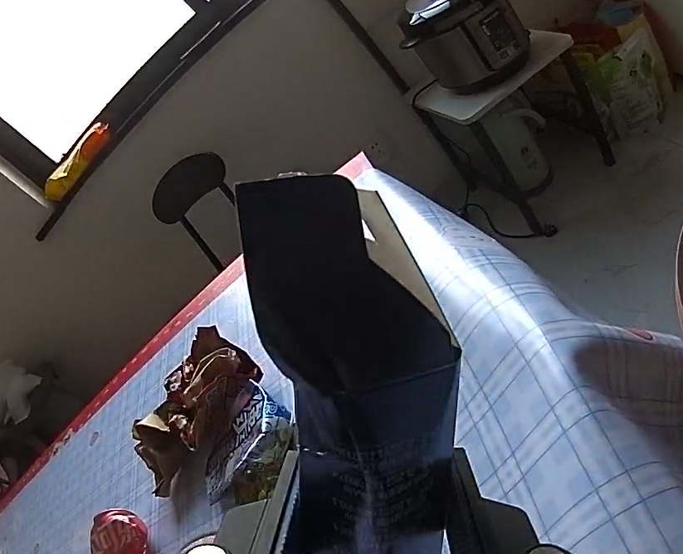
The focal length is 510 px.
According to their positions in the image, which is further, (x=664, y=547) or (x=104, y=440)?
(x=104, y=440)

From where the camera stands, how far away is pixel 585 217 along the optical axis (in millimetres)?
1310

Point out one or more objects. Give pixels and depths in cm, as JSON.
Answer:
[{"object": "dented blue carton", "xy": [363, 444], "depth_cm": 7.9}, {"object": "black stool", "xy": [191, 186], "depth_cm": 125.0}, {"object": "small stand", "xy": [463, 105], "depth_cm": 120.3}]

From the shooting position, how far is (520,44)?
1101 mm

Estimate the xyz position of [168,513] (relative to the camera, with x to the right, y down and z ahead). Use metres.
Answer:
(-0.181, 0.237, 0.462)

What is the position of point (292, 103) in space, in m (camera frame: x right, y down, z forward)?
(-0.144, -0.505, 1.421)

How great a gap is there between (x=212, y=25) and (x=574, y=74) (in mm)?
1020

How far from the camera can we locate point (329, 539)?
0.279 ft

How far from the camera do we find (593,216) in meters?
1.29

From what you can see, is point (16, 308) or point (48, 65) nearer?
point (48, 65)

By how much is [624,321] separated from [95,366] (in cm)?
160.0

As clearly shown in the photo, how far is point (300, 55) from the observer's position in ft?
4.46

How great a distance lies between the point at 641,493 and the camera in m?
0.18

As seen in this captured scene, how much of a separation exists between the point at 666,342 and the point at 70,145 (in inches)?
62.73

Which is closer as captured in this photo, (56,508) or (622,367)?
(622,367)

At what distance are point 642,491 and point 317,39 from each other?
4.648 ft

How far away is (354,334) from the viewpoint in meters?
0.08

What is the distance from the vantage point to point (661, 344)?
0.886 feet
